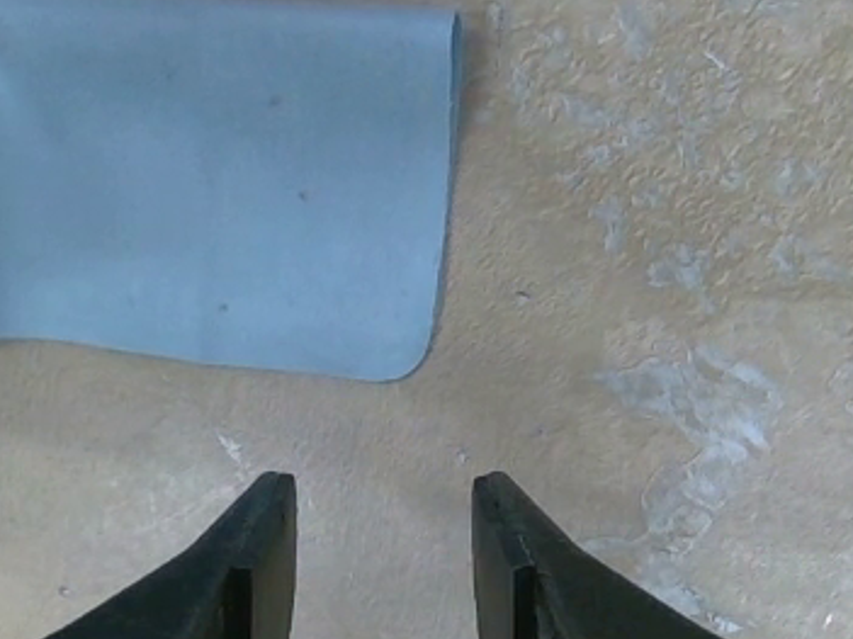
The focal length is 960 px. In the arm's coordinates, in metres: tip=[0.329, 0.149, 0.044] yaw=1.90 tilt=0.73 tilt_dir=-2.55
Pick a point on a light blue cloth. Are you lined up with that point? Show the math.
Light blue cloth: at (193, 178)
Where the gripper would land if lowered vertically: (422, 444)
Error right in the picture ≈ -0.042 m
Error up in the picture ≈ 0.049 m
Picture right, in the arm's axes = (cos(yaw), sin(yaw)) = (cos(1.90), sin(1.90)) = (-0.323, 0.946)
Picture up, in the arm's axes = (-sin(yaw), cos(yaw)) = (-0.946, -0.323)
Move = error right × picture right + error up × picture up = -0.042 × (-0.323, 0.946) + 0.049 × (-0.946, -0.323) = (-0.033, -0.056) m
Goal = tip + move = (0.329, 0.149) + (-0.033, -0.056) = (0.296, 0.093) m
Length of the move = √((-0.033)² + (-0.056)²) = 0.065 m
Lined up (within 0.02 m)? 0.065 ≥ 0.02, so no
